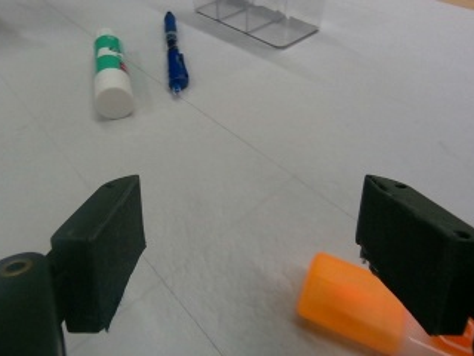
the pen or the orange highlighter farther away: The pen
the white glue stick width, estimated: 2.0 cm
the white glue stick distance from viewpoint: 21.7 cm
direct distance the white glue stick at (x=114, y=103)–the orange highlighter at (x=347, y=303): 18.2 cm
